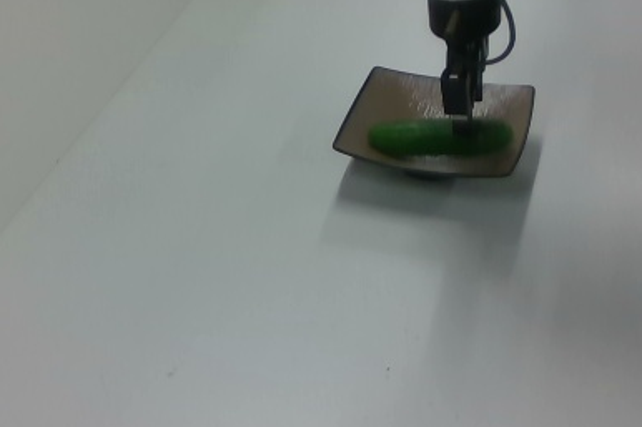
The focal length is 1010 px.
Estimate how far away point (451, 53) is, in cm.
108.7
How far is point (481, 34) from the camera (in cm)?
106.7
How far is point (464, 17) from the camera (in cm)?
105.4
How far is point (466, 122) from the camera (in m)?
1.137
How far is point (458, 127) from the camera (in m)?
1.146
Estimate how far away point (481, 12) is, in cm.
105.0
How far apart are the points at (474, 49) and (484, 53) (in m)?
0.043
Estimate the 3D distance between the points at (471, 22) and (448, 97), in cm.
8.5
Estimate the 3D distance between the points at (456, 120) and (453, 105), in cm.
3.5
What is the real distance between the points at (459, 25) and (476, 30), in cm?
1.9
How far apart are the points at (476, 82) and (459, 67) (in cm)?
4.2
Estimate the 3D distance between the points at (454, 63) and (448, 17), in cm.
5.2
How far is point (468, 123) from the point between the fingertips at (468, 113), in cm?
4.0
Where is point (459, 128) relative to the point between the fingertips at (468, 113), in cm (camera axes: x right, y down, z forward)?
-1.8, 2.0, -3.2
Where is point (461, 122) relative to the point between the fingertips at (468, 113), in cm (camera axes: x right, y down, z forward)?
-1.8, 1.3, -3.9
